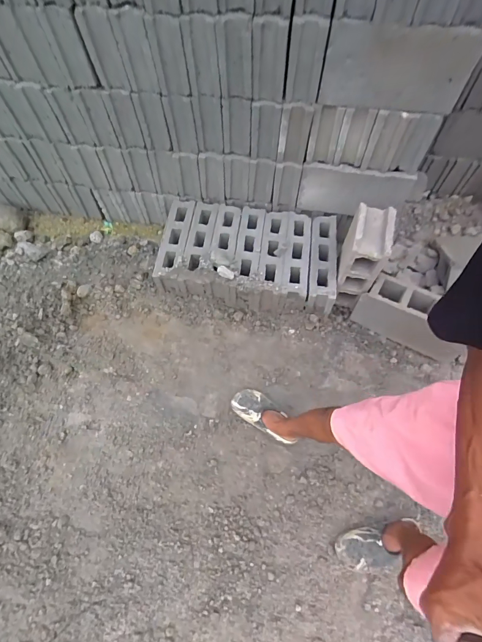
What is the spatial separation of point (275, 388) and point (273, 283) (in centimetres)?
40.4

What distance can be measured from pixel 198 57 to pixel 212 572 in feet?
5.08

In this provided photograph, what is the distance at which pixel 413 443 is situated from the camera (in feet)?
1.84

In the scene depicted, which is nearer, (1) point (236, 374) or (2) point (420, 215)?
(1) point (236, 374)

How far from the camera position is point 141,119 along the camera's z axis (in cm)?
123.4

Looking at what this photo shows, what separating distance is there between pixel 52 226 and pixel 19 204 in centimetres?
17.9

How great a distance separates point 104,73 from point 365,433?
128.1 cm

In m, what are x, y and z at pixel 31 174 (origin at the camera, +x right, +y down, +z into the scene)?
(-0.918, -0.637, 1.547)

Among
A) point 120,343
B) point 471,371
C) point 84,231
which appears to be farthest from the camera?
point 84,231

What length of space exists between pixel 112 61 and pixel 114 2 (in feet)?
0.47

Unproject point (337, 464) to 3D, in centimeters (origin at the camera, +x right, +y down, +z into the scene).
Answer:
(34.2, 51.0, 119.4)

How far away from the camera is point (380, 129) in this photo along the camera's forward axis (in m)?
1.17

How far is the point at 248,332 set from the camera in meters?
1.45

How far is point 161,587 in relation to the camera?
1.02 metres

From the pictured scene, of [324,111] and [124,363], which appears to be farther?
[124,363]

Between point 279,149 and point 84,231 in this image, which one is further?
point 84,231

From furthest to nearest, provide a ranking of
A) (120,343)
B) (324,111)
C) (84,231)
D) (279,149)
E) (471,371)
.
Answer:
(84,231) > (120,343) > (279,149) > (324,111) > (471,371)

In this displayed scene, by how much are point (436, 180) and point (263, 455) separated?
1578mm

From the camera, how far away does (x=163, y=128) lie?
4.133 ft

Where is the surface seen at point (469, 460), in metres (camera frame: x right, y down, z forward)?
(0.252, 0.155, 0.374)

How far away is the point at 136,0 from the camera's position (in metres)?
0.96

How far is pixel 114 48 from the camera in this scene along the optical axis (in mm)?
1053

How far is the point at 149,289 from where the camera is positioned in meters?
1.47
